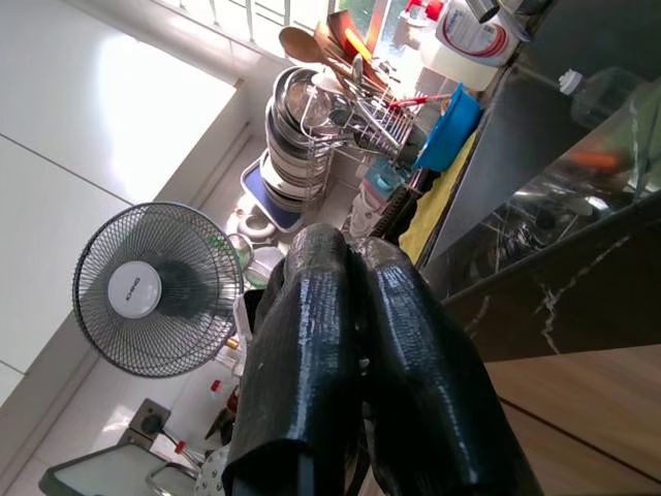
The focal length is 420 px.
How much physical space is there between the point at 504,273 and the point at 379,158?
2.348ft

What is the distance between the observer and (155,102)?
36.14 inches

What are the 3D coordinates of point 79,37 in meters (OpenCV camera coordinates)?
(-0.579, -0.471, 0.944)

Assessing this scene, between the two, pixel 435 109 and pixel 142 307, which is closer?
pixel 142 307

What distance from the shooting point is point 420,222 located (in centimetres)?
70.3

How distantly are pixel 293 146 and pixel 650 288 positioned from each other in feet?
2.59

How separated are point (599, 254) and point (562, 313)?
71 mm

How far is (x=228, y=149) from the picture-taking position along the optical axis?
103.9 cm

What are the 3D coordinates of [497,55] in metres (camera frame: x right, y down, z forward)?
(0.276, -0.308, 0.676)

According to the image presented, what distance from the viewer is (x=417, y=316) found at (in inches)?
2.46

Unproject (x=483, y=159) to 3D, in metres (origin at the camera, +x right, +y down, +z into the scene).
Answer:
(0.229, -0.123, 0.614)

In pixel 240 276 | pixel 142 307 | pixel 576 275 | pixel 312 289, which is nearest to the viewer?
pixel 312 289

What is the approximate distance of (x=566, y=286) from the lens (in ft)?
0.63

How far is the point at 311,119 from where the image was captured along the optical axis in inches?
33.67

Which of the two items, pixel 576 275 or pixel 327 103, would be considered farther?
pixel 327 103

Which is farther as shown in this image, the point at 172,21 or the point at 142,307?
the point at 172,21

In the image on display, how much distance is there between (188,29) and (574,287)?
987mm

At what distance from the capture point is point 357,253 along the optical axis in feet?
0.28

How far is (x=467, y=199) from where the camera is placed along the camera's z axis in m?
0.59

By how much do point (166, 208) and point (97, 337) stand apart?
24.0 centimetres

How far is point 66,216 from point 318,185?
552mm

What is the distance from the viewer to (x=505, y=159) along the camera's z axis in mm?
614

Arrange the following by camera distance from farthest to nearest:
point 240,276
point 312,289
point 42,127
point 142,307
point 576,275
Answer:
point 42,127 → point 240,276 → point 142,307 → point 576,275 → point 312,289
